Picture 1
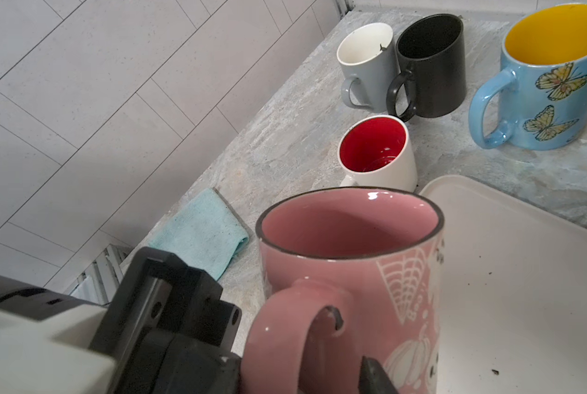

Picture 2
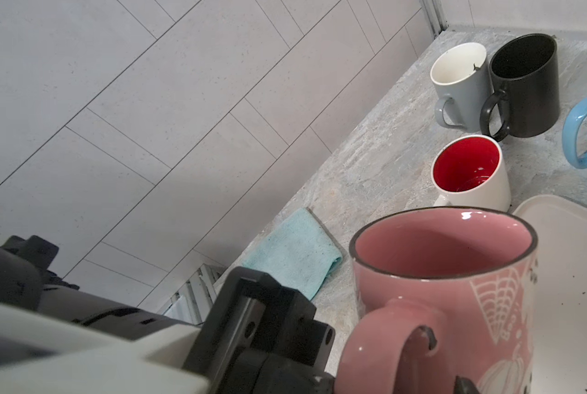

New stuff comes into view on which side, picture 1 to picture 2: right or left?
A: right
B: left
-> B
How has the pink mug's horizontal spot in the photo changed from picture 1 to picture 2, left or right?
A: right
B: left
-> A
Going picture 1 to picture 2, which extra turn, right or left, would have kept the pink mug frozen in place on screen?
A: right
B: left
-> A
